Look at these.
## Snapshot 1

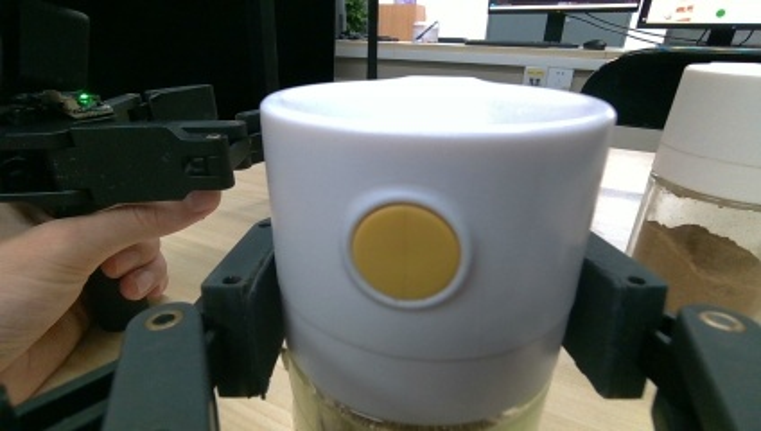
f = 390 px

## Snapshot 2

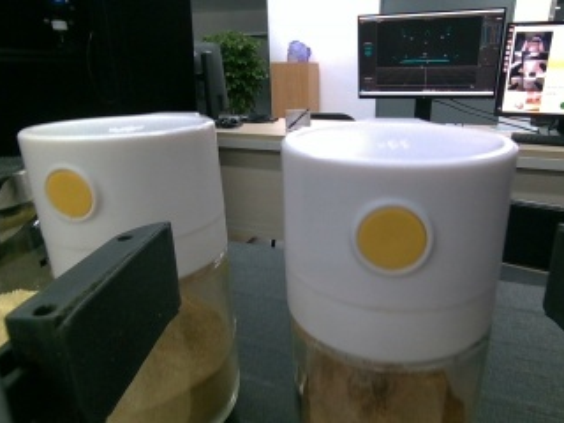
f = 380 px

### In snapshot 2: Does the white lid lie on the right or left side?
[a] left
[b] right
a

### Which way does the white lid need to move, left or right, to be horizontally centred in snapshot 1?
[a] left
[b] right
a

